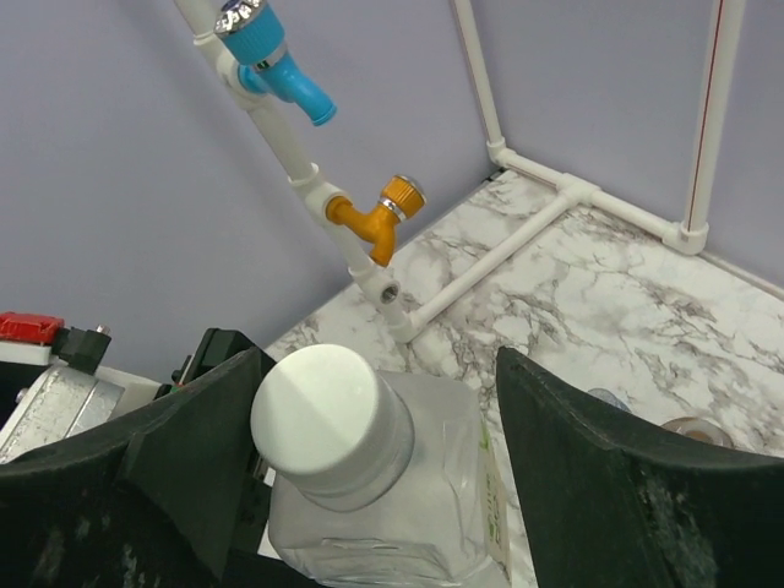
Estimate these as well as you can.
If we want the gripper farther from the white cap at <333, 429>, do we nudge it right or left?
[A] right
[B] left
A

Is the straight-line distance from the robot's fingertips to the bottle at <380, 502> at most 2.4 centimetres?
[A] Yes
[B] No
B

